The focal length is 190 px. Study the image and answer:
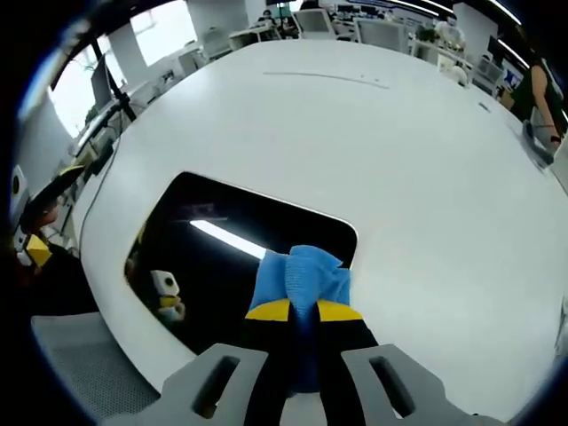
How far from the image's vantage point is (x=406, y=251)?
13.9cm

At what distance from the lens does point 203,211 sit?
173 millimetres

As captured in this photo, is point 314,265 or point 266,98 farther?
point 266,98

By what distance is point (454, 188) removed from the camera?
0.161m

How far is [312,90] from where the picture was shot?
0.281 metres

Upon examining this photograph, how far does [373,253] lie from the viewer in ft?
0.467

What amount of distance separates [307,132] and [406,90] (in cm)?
28.8

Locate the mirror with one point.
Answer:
[232, 253]

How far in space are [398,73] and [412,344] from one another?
0.577 meters

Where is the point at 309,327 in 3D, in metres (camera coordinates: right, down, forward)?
(0.008, 0.062, 0.092)

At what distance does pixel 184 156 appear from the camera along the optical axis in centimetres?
23.0

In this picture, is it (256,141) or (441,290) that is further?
(256,141)

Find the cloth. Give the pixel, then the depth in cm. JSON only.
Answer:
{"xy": [302, 275], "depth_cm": 11.0}

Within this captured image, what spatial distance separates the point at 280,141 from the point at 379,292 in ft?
0.636

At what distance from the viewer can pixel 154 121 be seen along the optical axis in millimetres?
337

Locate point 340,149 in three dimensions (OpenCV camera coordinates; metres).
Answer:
(0.051, -0.077, 0.199)

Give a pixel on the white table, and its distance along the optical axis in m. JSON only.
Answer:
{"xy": [426, 177], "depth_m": 0.172}

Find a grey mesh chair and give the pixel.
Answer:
[98, 373]

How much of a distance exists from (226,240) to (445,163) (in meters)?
0.272

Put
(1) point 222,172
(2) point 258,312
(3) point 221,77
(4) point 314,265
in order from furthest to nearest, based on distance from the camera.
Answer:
1. (3) point 221,77
2. (1) point 222,172
3. (4) point 314,265
4. (2) point 258,312

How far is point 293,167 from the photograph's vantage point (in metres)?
0.192
